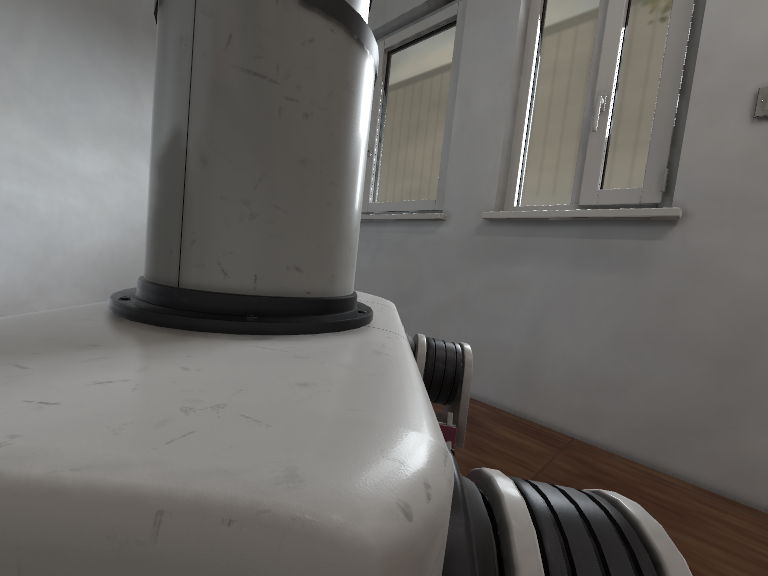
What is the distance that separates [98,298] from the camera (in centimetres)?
214.2

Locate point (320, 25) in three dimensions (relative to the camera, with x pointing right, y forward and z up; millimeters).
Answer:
(-40, 217, 164)

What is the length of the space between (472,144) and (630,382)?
1218 millimetres

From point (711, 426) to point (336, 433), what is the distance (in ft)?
4.89

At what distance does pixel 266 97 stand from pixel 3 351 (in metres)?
0.18

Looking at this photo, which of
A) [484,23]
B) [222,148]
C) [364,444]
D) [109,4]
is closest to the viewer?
[364,444]

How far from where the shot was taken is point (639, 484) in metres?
1.09

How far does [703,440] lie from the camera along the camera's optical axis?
3.626ft

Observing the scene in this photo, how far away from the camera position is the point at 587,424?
4.367ft

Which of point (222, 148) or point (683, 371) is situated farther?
point (683, 371)

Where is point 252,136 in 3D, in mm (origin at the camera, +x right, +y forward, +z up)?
(-79, 208, 91)

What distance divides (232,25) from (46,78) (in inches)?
101.81

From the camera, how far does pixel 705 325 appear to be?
43.57 inches

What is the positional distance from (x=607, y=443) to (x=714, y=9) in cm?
148.9

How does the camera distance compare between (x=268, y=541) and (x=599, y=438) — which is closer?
(x=268, y=541)

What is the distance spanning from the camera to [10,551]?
6.7 cm

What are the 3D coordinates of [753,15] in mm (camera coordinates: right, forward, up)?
(1112, 1045, 820)

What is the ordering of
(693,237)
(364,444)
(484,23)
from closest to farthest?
(364,444)
(693,237)
(484,23)

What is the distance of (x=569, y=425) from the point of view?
137.5 cm

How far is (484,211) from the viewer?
1.64 metres

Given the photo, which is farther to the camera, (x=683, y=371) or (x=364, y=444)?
(x=683, y=371)

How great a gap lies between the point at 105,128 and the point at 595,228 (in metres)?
2.67

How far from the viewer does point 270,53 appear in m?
0.21
